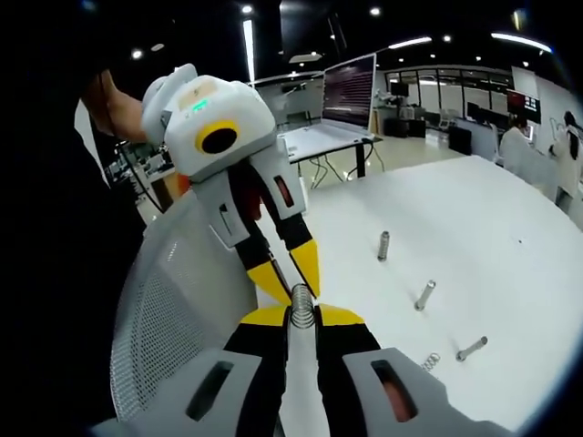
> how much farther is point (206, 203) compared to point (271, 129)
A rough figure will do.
About 2 centimeters
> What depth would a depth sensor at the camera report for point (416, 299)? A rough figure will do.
About 23 centimeters
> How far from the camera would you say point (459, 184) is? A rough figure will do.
About 47 centimeters
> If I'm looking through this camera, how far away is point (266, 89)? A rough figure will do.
About 490 centimeters
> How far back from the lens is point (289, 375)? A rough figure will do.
About 18 centimeters
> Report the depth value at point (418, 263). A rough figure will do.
About 28 centimeters
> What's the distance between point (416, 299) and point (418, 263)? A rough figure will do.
About 7 centimeters
